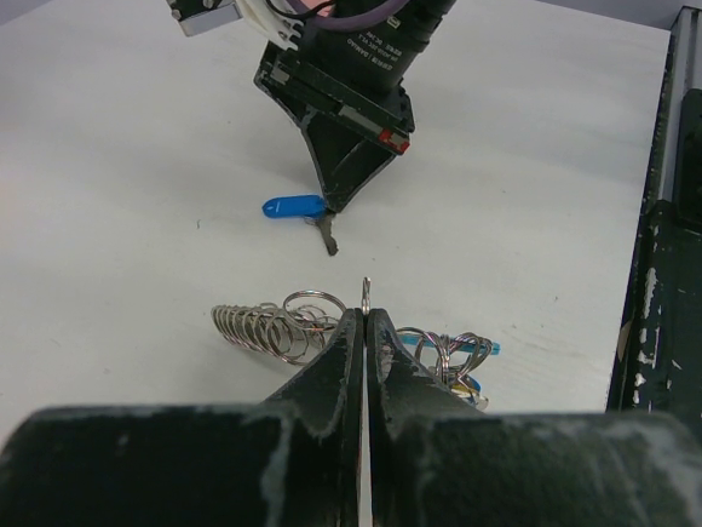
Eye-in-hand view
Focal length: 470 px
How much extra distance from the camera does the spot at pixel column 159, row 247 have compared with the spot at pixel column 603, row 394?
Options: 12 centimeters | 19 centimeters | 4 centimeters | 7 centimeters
7 centimeters
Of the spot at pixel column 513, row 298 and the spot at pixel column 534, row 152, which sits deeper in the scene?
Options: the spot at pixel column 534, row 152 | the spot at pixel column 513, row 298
the spot at pixel column 534, row 152
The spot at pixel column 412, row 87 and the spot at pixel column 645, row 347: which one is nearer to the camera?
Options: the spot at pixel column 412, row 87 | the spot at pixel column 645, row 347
the spot at pixel column 645, row 347
